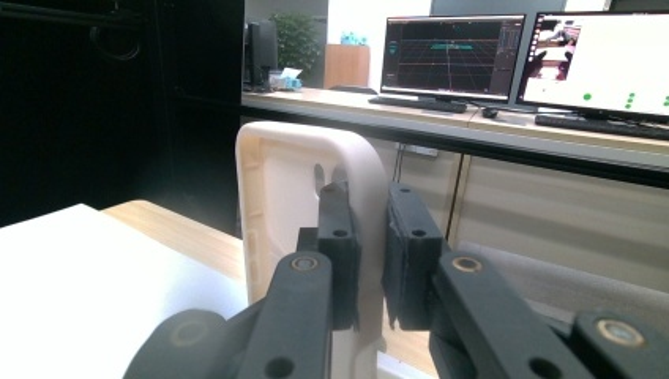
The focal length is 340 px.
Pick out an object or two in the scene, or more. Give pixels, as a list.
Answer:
- lid [281, 196]

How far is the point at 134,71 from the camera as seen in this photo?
1.45 metres

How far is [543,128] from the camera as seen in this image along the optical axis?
118.4cm

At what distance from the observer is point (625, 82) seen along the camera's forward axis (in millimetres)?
1233

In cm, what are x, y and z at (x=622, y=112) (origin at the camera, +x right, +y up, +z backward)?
(107.0, 28.0, -126.1)

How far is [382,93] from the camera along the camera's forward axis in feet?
5.73

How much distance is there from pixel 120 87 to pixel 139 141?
9.38 inches

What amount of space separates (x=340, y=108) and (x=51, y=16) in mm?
1051

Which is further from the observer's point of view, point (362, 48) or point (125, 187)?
point (362, 48)

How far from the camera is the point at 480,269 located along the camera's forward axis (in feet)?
0.21

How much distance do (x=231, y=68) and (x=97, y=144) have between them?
64.6cm

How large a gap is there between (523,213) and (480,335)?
1393mm

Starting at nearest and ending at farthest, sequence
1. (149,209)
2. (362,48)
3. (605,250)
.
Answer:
1. (149,209)
2. (605,250)
3. (362,48)

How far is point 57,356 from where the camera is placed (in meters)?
0.31

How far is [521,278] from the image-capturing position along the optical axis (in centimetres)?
141.5

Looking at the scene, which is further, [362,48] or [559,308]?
[362,48]

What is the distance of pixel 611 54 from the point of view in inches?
48.46

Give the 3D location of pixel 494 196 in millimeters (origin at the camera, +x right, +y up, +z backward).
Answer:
(609, -31, -1296)
